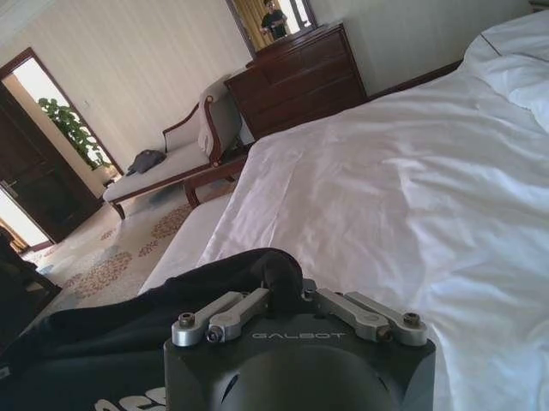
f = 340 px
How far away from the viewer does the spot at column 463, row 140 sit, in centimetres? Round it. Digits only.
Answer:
94
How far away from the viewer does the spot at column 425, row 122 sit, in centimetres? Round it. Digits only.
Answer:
114
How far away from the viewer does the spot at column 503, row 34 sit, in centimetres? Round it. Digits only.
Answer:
121
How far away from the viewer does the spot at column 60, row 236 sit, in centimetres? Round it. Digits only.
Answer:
447
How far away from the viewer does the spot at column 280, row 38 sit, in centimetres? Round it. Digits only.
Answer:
324
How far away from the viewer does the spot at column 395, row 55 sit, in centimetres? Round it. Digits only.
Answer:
316
